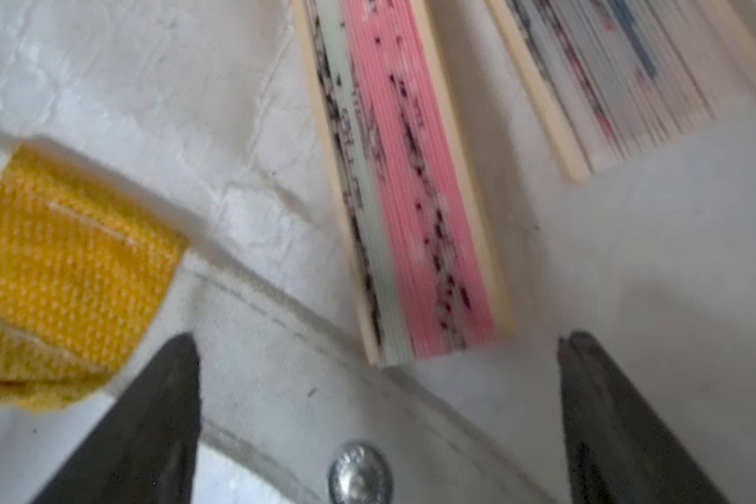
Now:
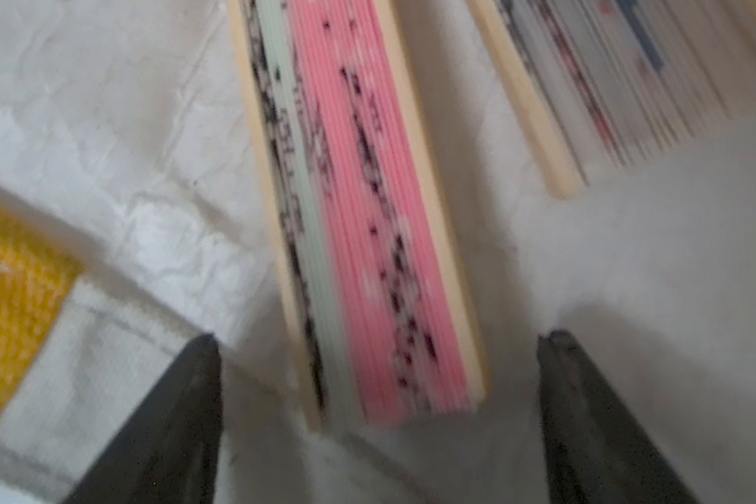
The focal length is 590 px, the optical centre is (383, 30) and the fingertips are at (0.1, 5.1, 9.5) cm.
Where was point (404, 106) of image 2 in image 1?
[442, 107]
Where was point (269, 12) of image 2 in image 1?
[330, 30]
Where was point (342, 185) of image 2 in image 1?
[392, 169]
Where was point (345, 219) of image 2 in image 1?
[396, 196]
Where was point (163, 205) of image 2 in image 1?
[249, 191]
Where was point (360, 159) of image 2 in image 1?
[407, 149]
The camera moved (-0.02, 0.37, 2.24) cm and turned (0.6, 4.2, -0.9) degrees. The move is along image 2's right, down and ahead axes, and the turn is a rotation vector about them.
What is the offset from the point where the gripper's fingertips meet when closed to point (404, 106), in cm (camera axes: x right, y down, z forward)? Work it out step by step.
Same point in image 1: (442, 107)
Lens distortion: small
Without the rotation = (442, 107) rotated by (-0.6, -4.2, 0.9) degrees = (397, 114)
Shift in y = 114 - 106 = 8 px, too small to triangulate
Depth by eye ~ 9.8 cm
Right of the camera = (x - centre x) * depth / focal length = (404 - 383) * 9.8 / 590 = 0.3 cm
Down from the camera = (y - centre y) * depth / focal length = (106 - 30) * 9.8 / 590 = 1.3 cm
From the fingertips = (right, down, depth) - fingertips = (0.3, 1.3, 9.8) - (0.1, 5.1, 9.5) = (0.2, -3.8, 0.3) cm
Between the fingers? no
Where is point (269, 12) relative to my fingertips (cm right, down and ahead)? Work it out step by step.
Same point in image 1: (330, 30)
Lens distortion: small, but non-square pixels can throw off triangulation
Depth by eye ~ 10.4 cm
Right of the camera = (x - centre x) * depth / focal length = (269 - 383) * 10.4 / 590 = -2.0 cm
Down from the camera = (y - centre y) * depth / focal length = (12 - 30) * 10.4 / 590 = -0.3 cm
From the fingertips = (right, down, depth) - fingertips = (-2.0, -0.3, 10.4) - (0.1, 5.1, 9.5) = (-2.1, -5.4, 0.9) cm
Between the fingers? no
